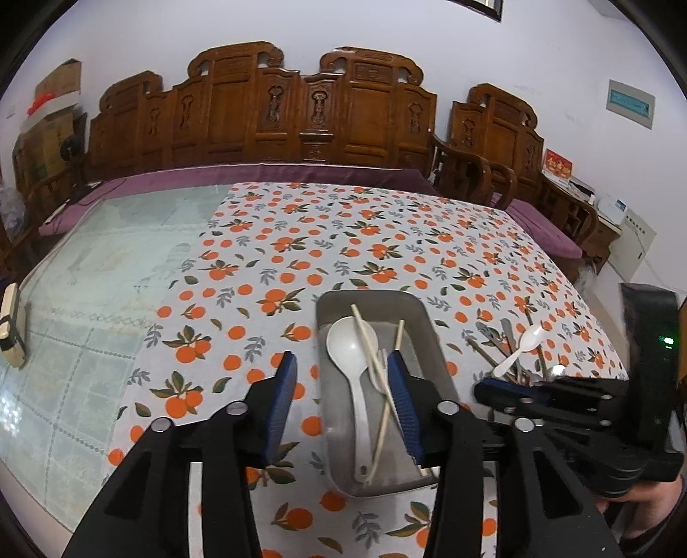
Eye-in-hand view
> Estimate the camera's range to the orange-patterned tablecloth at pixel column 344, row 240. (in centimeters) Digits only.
46.9
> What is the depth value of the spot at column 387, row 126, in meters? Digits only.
1.124
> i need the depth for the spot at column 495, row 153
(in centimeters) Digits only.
119.6
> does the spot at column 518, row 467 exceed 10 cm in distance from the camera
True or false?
false
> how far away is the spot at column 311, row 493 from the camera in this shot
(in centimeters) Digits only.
18.0
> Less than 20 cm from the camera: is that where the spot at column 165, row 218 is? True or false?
false
